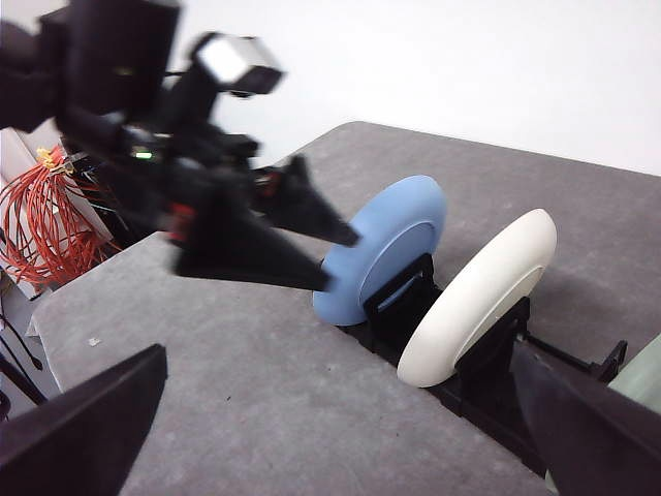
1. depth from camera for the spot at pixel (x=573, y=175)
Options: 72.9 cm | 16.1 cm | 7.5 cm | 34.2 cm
72.9 cm
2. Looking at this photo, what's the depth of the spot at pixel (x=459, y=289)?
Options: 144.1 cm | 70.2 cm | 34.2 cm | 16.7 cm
34.2 cm
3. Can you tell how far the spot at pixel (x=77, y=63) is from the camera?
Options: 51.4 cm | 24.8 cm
24.8 cm
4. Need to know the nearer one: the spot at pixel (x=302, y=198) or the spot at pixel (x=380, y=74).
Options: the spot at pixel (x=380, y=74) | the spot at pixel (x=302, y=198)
the spot at pixel (x=302, y=198)
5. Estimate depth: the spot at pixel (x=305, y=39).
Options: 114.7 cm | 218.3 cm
114.7 cm
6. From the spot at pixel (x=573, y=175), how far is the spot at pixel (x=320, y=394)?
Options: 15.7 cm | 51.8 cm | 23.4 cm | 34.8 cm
51.8 cm
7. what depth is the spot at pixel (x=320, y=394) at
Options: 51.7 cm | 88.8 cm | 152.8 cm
51.7 cm
